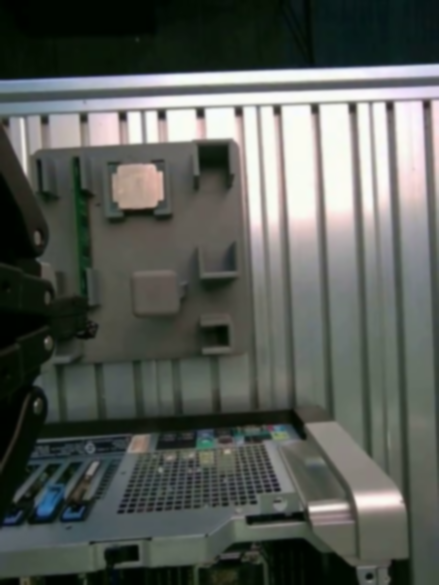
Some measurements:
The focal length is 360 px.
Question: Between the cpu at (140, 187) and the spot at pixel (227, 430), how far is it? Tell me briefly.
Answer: About 0.251m.

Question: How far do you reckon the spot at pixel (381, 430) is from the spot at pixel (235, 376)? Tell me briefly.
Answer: Best guess: 0.168m.

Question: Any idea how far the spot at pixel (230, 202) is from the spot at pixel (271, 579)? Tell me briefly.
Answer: 0.382m

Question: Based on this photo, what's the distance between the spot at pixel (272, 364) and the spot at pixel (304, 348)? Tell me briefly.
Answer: About 0.037m.

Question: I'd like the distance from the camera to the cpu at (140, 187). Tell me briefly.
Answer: Somewhere near 0.349m.

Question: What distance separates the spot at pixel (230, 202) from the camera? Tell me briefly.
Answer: Its depth is about 0.369m.

